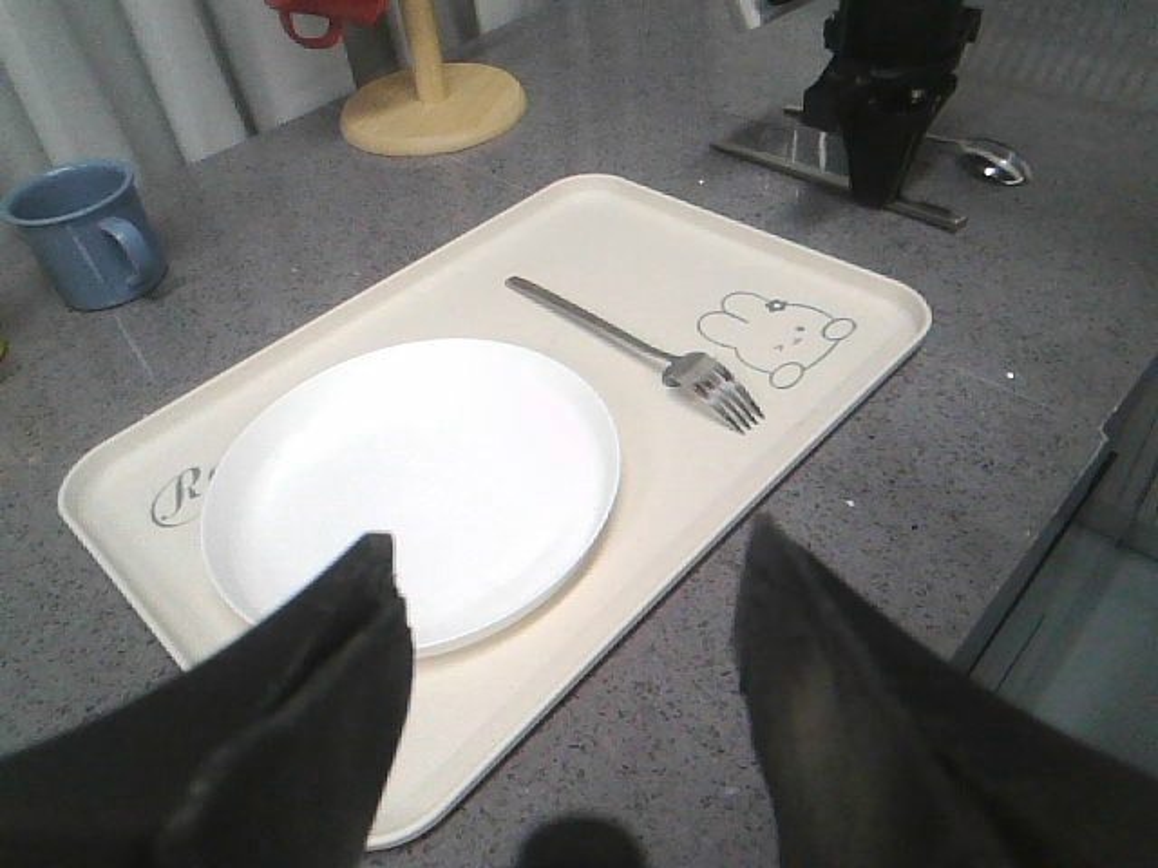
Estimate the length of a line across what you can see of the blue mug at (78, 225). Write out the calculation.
Physical size ≈ 9.3 cm
Edge pixels: (57, 169), (108, 306)
Size in the image = √((108 - 57)² + (306 - 169)²) = 146 px
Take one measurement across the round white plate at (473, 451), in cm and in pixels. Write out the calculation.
Physical size ≈ 18.1 cm
Edge pixels: (226, 453), (601, 525)
Size in the image = √((601 - 226)² + (525 - 453)²) = 382 px
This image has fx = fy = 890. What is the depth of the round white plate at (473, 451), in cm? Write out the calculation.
Depth = focal length · physical size / size in the image = 890 · 18.1 / 382 = 42.2 cm
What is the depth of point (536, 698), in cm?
32.5
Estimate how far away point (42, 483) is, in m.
0.445
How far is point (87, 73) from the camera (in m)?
0.642
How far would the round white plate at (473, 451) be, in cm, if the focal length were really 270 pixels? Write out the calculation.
Depth = focal length · physical size / size in the image = 270 · 18.1 / 382 = 12.8 cm
